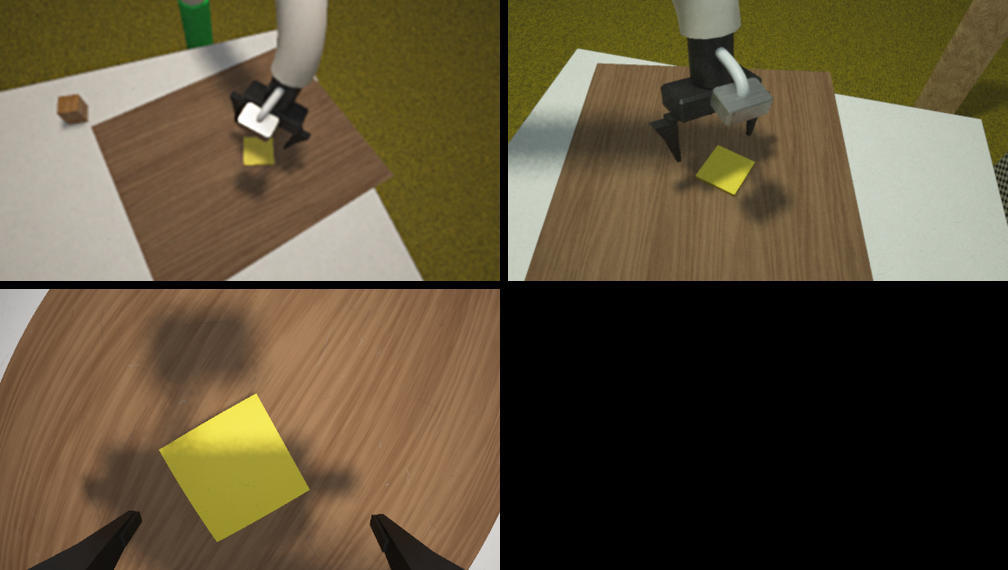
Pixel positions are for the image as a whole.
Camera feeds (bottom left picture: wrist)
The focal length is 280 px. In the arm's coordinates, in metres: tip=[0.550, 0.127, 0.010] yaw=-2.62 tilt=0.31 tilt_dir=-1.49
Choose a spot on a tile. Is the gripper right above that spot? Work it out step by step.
Tile: at (235, 468)
Spot straight below the gripper: (248, 499)
Offset right in the image ≈ -0.007 m
Offset up in the image ≈ 0.018 m
Image right, in the arm's axes = (cos(yaw), sin(yaw)) = (cos(-2.62), sin(-2.62)) = (-0.867, -0.498)
Image up, in the arm's axes = (-sin(yaw), cos(yaw)) = (0.498, -0.867)
Move = offset right × image right + offset up × image up = -0.007 × (-0.867, -0.498) + 0.018 × (0.498, -0.867) = (0.015, -0.012) m
Target = tip + move = (0.550, 0.127) + (0.015, -0.012) = (0.565, 0.115) m
Length of the move = √(0.015² + (-0.012)²) = 0.019 m
Lined up (within 0.02 m)? 0.019 < 0.02, so yes
